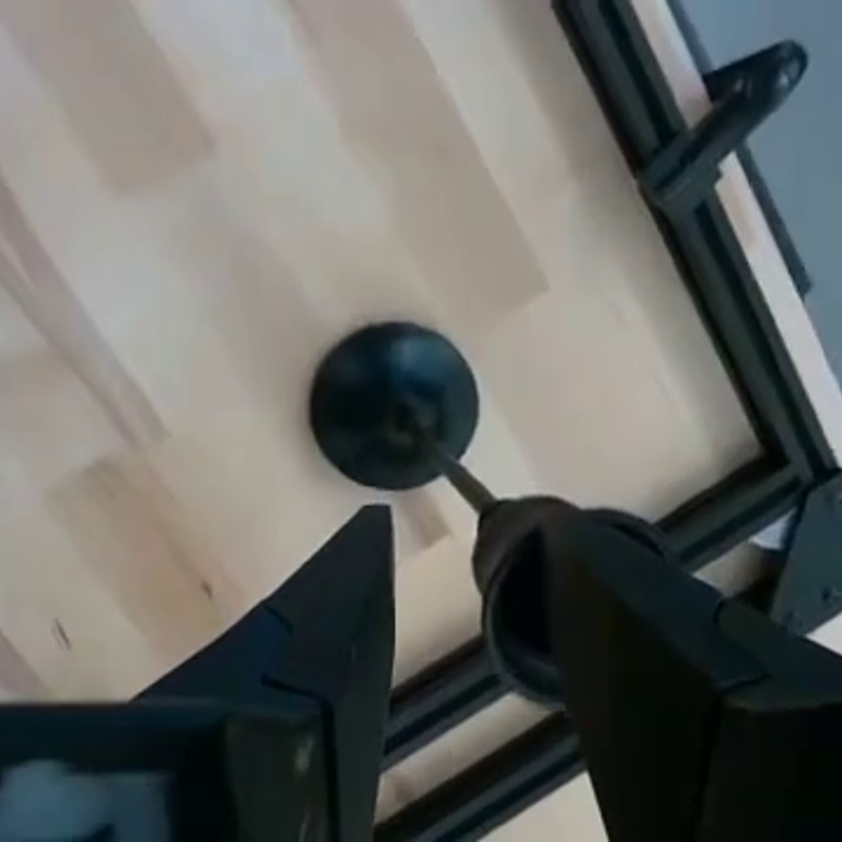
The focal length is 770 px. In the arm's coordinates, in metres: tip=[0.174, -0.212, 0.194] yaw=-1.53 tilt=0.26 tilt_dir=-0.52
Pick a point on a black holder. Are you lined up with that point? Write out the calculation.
Black holder: at (396, 403)
Where the gripper would land: (357, 399)
Offset right in the image ≈ 0.016 m
Offset up in the image ≈ -0.002 m
Image right, in the arm's axes = (cos(yaw), sin(yaw)) = (cos(-1.53), sin(-1.53)) = (0.041, -0.999)
Image up, in the arm's axes = (-sin(yaw), cos(yaw)) = (0.999, 0.041)
Move = offset right × image right + offset up × image up = 0.016 × (0.041, -0.999) + (-0.002) × (0.999, 0.041) = (-0.001, -0.016) m
Goal = tip + move = (0.174, -0.212) + (-0.001, -0.016) = (0.173, -0.228) m
Distance to move = √((-0.001)² + (-0.016)²) = 0.016 m
Lined up (within 0.02 m)? 0.016 < 0.02, so yes
